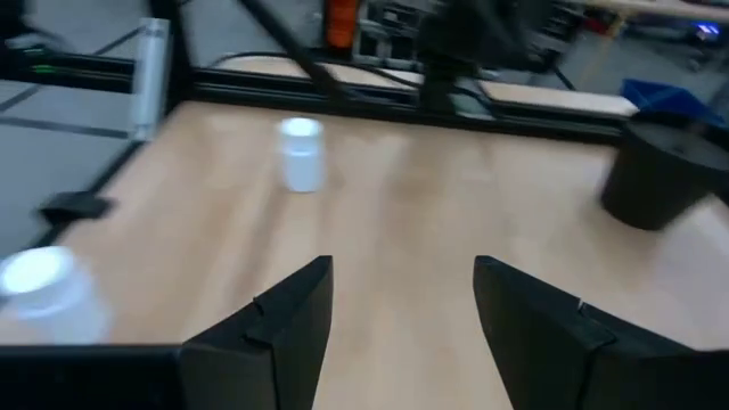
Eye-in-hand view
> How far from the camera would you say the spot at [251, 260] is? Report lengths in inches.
Estimated at 12.8in.
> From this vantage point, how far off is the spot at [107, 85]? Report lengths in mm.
Its depth is about 516mm.
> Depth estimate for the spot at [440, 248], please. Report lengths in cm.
Estimated at 35.8cm.
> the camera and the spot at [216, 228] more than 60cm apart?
No
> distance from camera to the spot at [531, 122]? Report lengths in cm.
It's about 53.8cm away.
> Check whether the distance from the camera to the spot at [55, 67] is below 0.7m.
Yes
